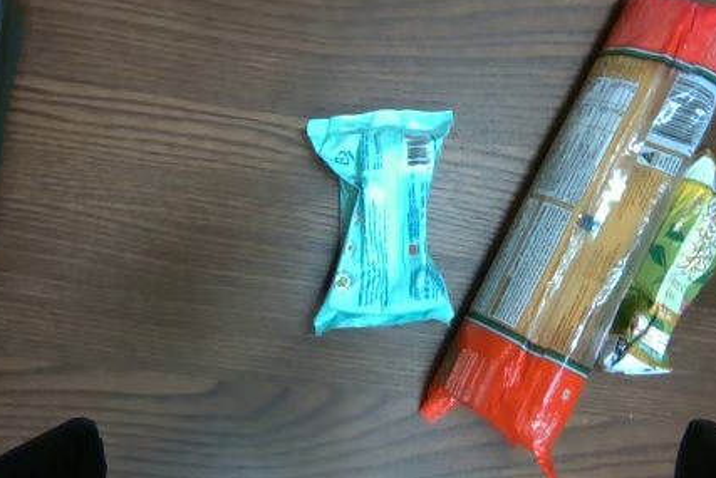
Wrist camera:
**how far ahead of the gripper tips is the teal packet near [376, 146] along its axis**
23 centimetres

